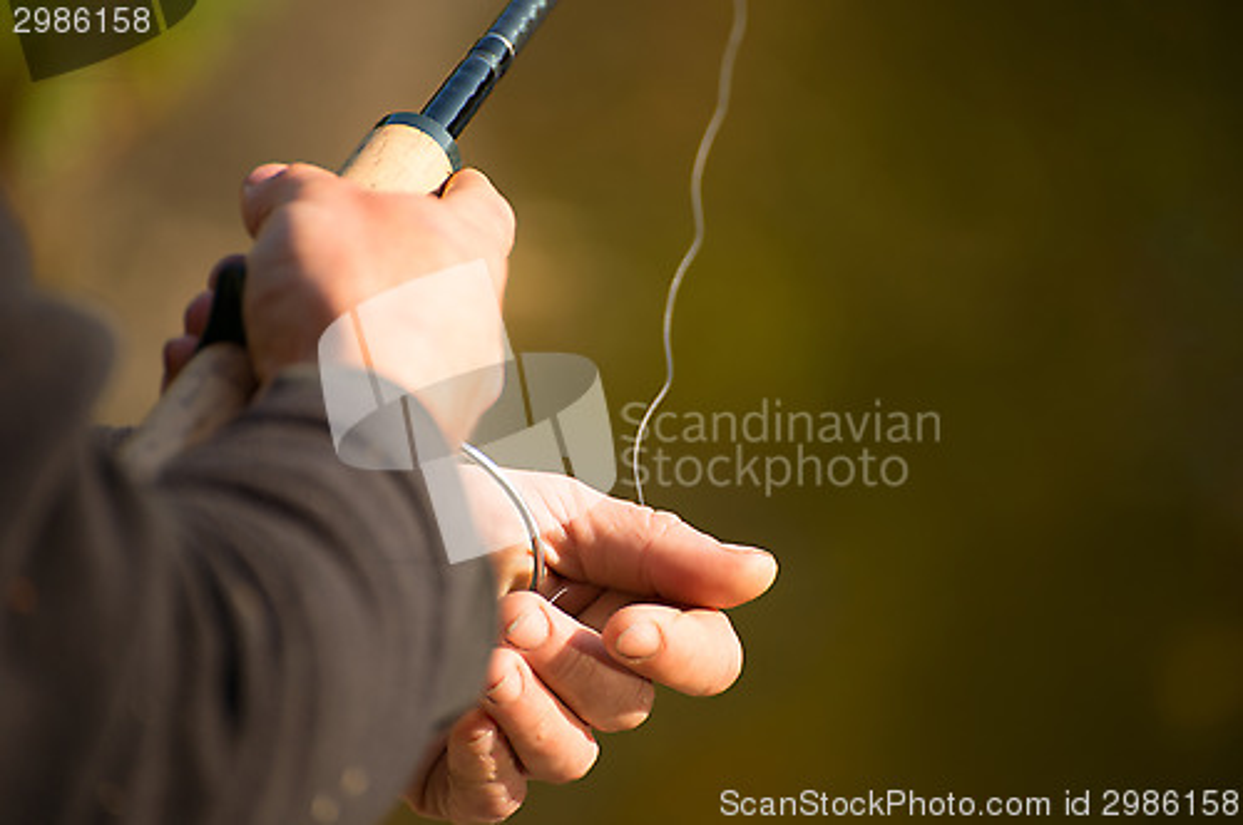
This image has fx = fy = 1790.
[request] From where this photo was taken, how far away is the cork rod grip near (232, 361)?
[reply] 647mm.
